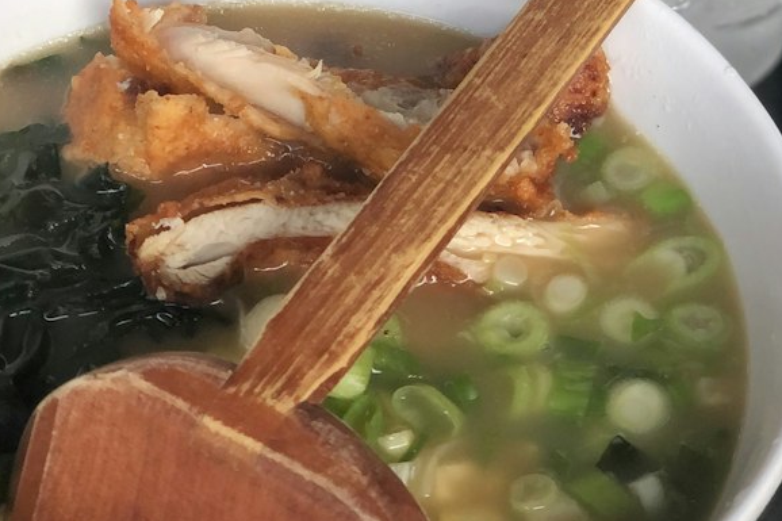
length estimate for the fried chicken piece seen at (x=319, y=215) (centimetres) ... 9.0
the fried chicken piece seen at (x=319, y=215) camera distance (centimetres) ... 57.9
